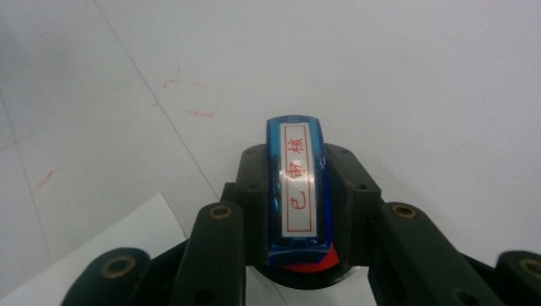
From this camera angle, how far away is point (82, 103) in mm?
193

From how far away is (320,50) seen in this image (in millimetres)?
198

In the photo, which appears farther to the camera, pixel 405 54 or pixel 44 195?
pixel 405 54

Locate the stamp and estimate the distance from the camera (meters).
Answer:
[297, 188], 0.084 meters

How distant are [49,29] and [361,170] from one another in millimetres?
280

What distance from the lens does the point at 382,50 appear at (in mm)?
194

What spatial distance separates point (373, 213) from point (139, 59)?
0.20 meters

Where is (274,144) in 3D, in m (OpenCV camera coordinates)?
(0.002, -0.003, 0.091)

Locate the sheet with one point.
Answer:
(121, 245)

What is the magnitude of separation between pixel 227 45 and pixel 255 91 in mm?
49

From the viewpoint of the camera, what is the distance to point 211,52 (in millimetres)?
205

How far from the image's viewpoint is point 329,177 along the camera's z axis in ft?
0.29

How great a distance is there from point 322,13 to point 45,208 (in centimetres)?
22.9

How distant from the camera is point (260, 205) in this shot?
0.245 ft

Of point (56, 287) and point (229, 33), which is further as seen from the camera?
point (229, 33)

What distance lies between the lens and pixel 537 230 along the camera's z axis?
0.14 metres

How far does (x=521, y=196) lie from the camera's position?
14.3 cm

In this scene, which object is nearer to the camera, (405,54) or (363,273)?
(363,273)

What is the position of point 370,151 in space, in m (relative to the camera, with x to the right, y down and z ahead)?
(0.059, -0.001, 0.162)
